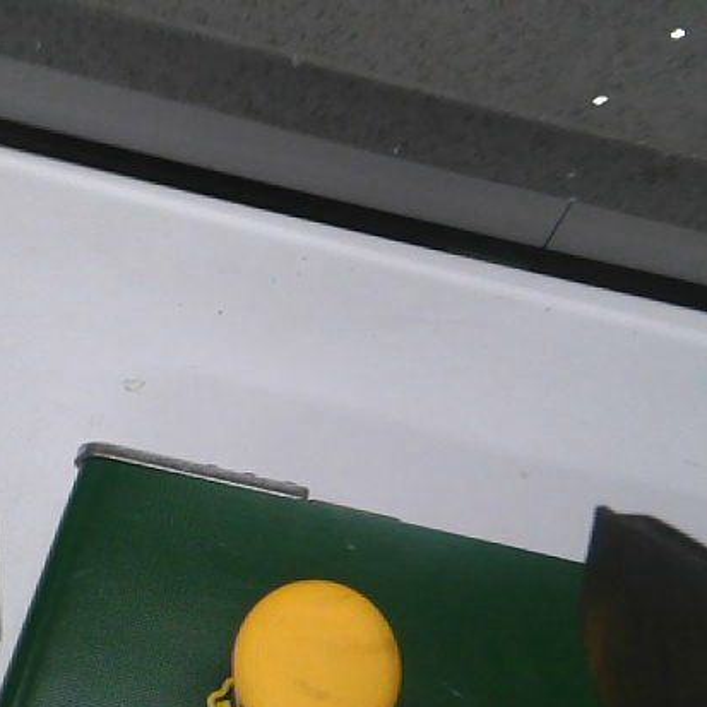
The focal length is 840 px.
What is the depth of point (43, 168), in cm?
43.4
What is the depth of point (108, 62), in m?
0.378
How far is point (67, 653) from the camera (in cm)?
25.3
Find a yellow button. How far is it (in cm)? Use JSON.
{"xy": [317, 668], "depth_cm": 20.3}
